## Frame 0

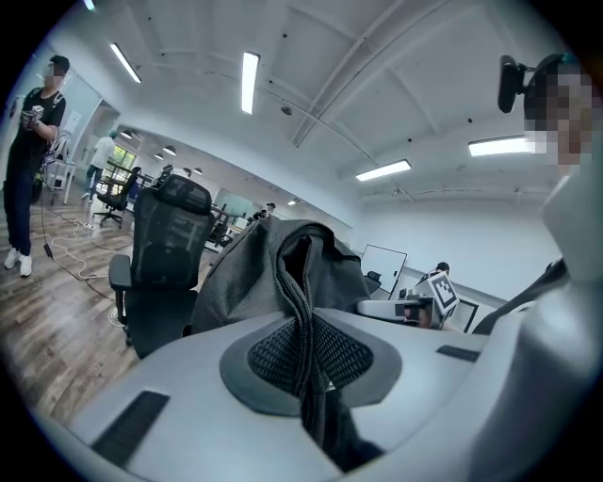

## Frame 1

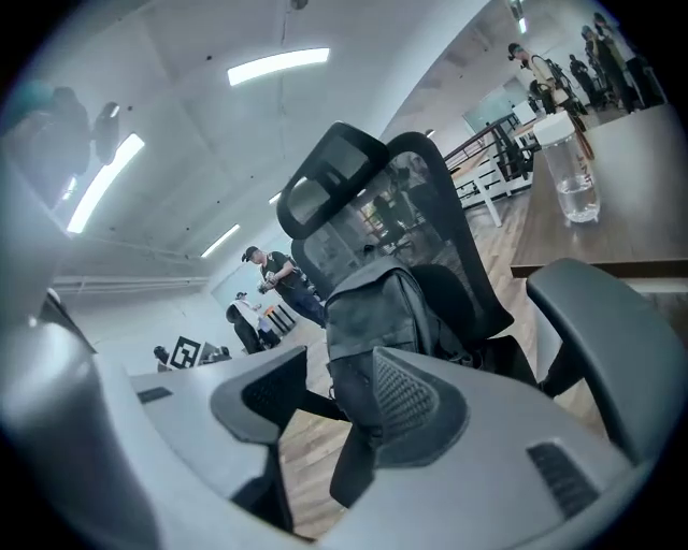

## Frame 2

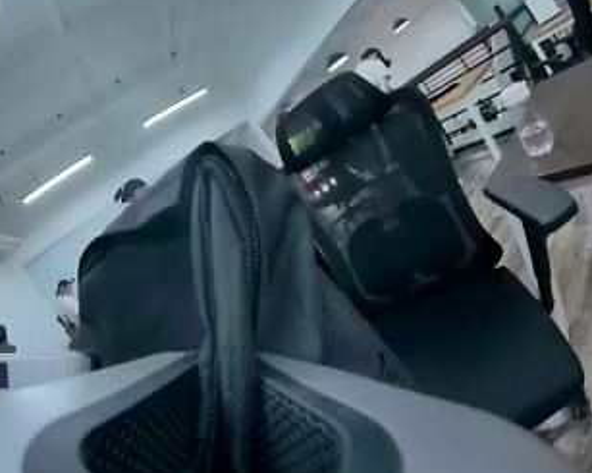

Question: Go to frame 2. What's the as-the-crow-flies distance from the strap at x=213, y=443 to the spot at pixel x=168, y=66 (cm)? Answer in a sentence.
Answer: The vector from the strap at x=213, y=443 to the spot at pixel x=168, y=66 has a length of 547 centimetres.

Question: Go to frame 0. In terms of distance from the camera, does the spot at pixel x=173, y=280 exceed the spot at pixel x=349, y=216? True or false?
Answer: False.

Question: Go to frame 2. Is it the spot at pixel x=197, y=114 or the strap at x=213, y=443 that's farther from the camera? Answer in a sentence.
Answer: Of the two, the spot at pixel x=197, y=114 and the strap at x=213, y=443, the farther is the spot at pixel x=197, y=114.

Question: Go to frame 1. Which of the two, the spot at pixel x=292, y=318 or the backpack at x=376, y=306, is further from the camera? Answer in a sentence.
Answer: Checking the spot at pixel x=292, y=318 against the backpack at x=376, y=306, the farther from the camera turns out to be the spot at pixel x=292, y=318.

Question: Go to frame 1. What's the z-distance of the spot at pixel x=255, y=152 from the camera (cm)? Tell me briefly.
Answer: The spot at pixel x=255, y=152 sits 285 centimetres from the camera.

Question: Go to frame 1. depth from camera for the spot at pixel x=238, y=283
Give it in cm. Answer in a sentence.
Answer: The z-distance from the camera to the spot at pixel x=238, y=283 is 431 centimetres.

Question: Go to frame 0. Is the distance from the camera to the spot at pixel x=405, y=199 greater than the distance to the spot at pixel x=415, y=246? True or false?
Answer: True.

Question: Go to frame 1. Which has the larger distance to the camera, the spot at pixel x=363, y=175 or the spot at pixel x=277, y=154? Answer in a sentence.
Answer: Of the spot at pixel x=363, y=175 and the spot at pixel x=277, y=154, the one farther from the camera is the spot at pixel x=277, y=154.

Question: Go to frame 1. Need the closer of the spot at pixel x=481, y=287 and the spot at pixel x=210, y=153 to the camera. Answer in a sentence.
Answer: Between the spot at pixel x=481, y=287 and the spot at pixel x=210, y=153, the one that comes first in depth is the spot at pixel x=481, y=287.

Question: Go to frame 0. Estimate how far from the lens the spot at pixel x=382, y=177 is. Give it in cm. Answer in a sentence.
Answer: The distance between the lens and the spot at pixel x=382, y=177 is 296 centimetres.

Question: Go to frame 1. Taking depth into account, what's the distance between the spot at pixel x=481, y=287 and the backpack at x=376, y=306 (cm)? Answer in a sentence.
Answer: Going straight from the spot at pixel x=481, y=287 to the backpack at x=376, y=306 covers 26 centimetres.

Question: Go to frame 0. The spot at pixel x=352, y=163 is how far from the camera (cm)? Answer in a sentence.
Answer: From where the picture was taken, the spot at pixel x=352, y=163 is about 321 centimetres away.

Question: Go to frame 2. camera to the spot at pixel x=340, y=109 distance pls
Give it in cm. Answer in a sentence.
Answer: The camera depth at the spot at pixel x=340, y=109 is 80 centimetres.

